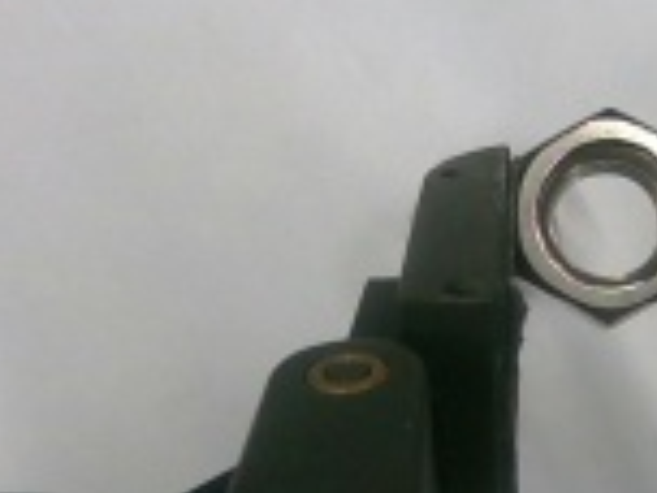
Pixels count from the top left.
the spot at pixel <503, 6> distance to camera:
17.1 cm
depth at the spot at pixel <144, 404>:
16.8 cm
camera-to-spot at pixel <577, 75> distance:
16.3 cm
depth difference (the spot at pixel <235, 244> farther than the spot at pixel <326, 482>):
10.7 cm
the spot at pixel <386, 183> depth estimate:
16.7 cm
